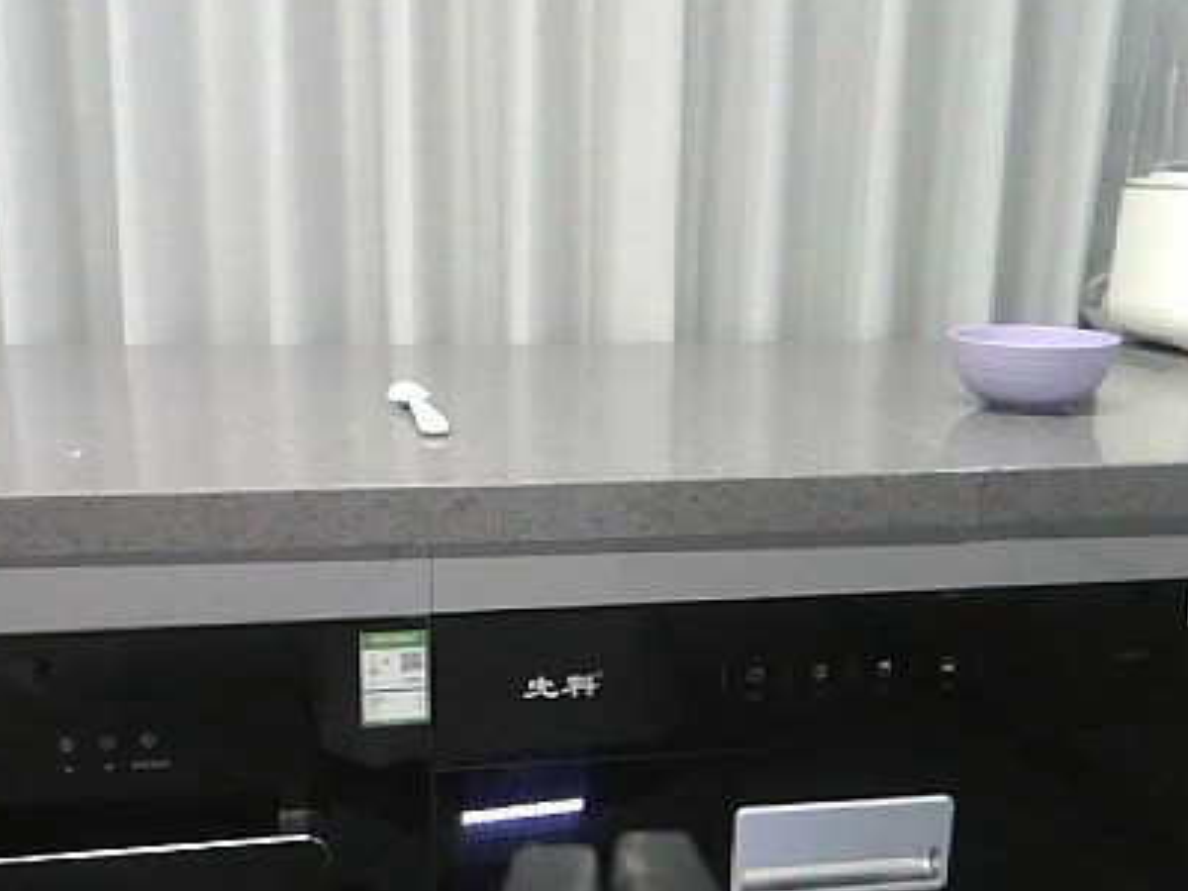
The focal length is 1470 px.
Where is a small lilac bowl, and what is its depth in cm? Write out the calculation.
Location: (1020, 363)
Edges: (957, 366), (1109, 366)
Size in pixels = 1109 − 957 = 152 px
Actual size ≈ 11.3 cm
Distance = focal length × actual size / size in pixels = 1470 × 11.3 / 152 = 109.3 cm
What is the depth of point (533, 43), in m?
1.446
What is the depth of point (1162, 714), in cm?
106.5
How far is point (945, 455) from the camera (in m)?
1.007
